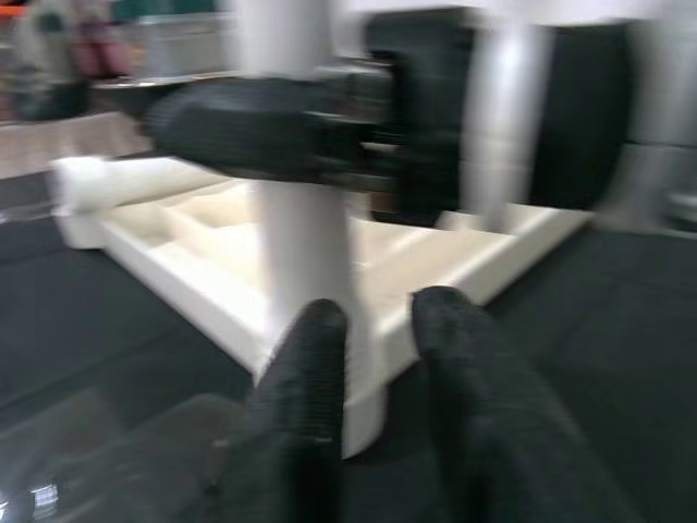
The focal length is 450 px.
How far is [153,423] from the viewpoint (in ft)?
0.722

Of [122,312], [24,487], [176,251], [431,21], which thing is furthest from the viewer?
[176,251]

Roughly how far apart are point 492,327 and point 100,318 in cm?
29.6

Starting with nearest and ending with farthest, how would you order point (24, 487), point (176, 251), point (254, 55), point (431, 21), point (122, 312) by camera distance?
point (431, 21), point (254, 55), point (24, 487), point (122, 312), point (176, 251)

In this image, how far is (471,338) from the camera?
2.96 inches

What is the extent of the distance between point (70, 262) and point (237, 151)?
13.00 inches

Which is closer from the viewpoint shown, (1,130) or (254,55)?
(254,55)

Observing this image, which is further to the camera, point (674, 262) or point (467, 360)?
point (674, 262)

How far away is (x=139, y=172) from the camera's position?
0.411 meters

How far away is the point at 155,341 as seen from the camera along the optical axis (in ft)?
0.902

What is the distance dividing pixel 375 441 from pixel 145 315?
0.185 m

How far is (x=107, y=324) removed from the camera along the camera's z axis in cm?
29.4

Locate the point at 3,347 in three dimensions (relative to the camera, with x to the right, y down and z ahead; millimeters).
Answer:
(-220, 52, 279)

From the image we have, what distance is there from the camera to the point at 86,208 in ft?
1.246

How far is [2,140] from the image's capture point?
0.968 metres

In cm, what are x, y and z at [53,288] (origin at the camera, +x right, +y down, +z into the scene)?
(-22.8, 1.8, 33.7)

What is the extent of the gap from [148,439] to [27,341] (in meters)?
0.135

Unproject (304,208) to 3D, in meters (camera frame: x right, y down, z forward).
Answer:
(-0.016, -0.018, 0.148)

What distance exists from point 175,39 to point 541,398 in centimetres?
105.8

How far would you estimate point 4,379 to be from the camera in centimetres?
25.3

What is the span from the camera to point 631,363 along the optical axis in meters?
0.244

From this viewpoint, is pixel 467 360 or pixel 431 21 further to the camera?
pixel 431 21

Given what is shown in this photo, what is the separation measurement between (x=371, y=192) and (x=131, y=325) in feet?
0.778
